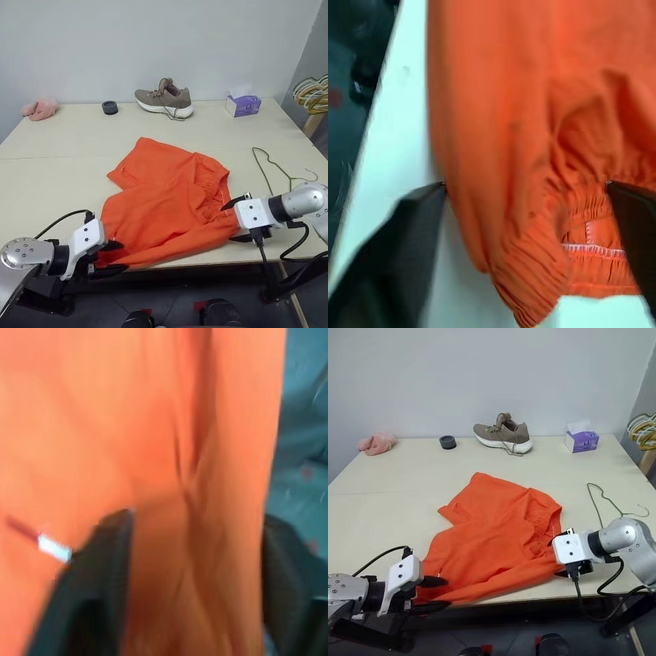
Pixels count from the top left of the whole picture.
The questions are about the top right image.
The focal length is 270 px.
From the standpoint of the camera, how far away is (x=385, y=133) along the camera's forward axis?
4.45 inches

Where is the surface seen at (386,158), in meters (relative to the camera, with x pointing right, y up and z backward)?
(-0.043, 0.002, -0.111)

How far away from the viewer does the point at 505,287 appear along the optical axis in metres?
0.092

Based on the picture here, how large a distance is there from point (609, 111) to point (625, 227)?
2.30 inches

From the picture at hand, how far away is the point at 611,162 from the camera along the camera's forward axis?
4.74 inches

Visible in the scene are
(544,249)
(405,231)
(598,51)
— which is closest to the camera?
(405,231)

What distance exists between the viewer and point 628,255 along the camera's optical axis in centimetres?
8.5

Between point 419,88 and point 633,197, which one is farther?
point 419,88

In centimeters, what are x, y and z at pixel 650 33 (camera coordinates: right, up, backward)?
(9.4, 7.7, -15.5)

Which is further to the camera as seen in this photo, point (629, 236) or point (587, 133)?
point (587, 133)

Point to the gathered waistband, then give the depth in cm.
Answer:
(585, 233), 11.9 cm

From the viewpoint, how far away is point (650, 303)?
0.238 ft

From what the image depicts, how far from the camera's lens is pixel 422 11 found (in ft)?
0.409

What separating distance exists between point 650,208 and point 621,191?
0.056 ft

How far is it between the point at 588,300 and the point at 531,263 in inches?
2.16

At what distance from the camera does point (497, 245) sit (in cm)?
9.3

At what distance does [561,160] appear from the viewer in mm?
115

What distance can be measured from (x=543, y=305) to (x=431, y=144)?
0.244 ft
